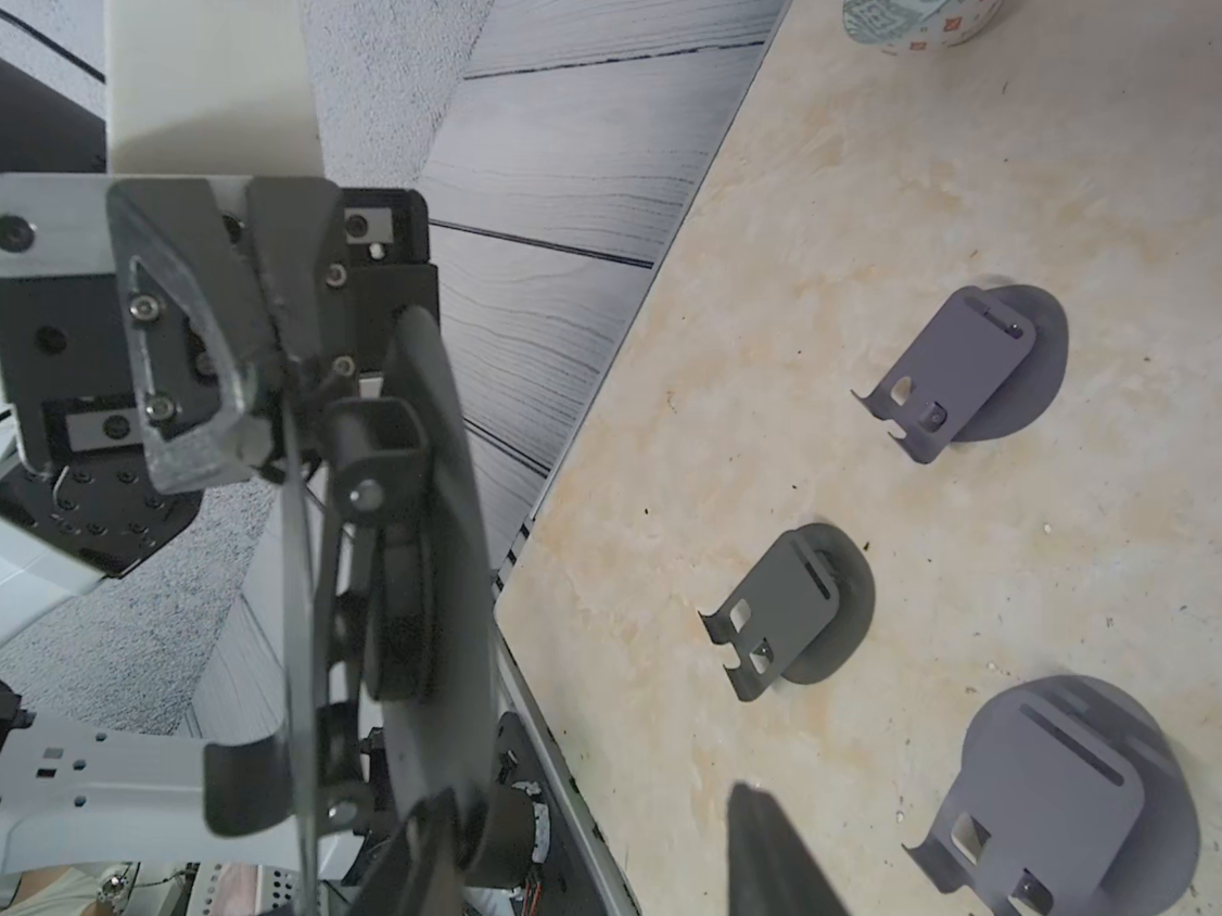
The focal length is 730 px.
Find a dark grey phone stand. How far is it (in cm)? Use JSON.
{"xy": [1064, 829], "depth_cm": 27.1}
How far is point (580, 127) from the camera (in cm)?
68.3
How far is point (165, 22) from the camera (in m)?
0.15
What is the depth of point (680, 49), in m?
0.70
